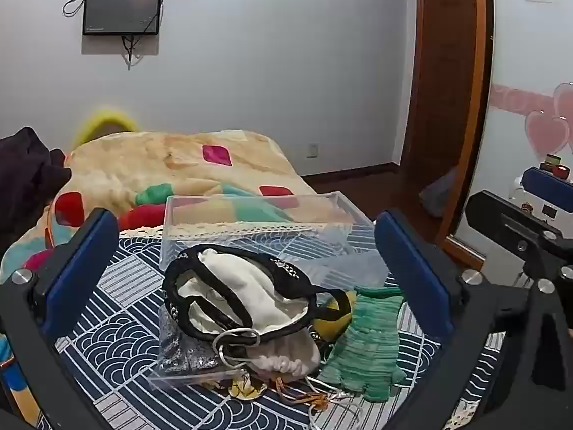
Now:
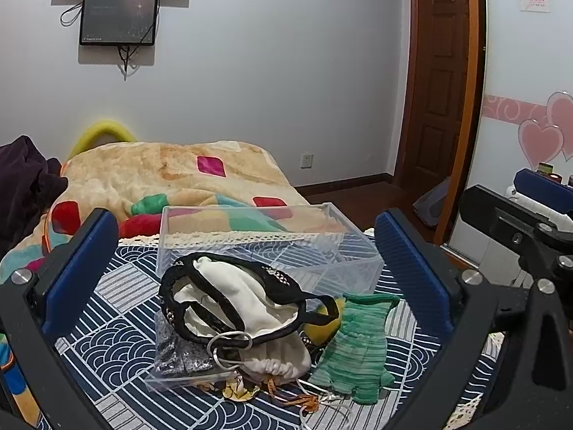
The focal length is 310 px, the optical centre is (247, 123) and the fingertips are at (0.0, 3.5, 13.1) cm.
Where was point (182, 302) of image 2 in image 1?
[186, 297]
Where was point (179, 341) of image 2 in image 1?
[183, 338]
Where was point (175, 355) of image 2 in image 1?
[179, 352]
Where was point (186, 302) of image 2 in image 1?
[190, 297]
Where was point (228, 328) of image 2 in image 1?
[235, 324]
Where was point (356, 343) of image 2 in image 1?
[367, 339]
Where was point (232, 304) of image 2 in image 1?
[239, 298]
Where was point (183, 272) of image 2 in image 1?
[187, 265]
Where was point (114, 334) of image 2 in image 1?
[117, 329]
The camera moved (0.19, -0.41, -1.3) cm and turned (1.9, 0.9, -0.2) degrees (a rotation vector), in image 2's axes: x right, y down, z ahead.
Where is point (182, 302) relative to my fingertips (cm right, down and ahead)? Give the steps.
In image 1: (186, 297)
Lens distortion: too large to triangulate
Estimated depth ≈ 21.4 cm
Right of the camera ≈ -5.2 cm
Down from the camera ≈ 14.3 cm
From the fingertips = (right, down, depth) - fingertips = (-5.2, 14.3, 21.4) - (0.0, 3.5, 13.1) = (-5.2, 10.8, 8.3) cm
Between the fingers? no
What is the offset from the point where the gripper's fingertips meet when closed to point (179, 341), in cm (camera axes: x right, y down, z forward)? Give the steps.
In image 1: (183, 338)
Lens distortion: too large to triangulate
Estimated depth ≈ 21.0 cm
Right of the camera ≈ -5.8 cm
Down from the camera ≈ 18.4 cm
From the fingertips = (right, down, depth) - fingertips = (-5.8, 18.4, 21.0) - (0.0, 3.5, 13.1) = (-5.8, 14.9, 7.9) cm
Between the fingers? no
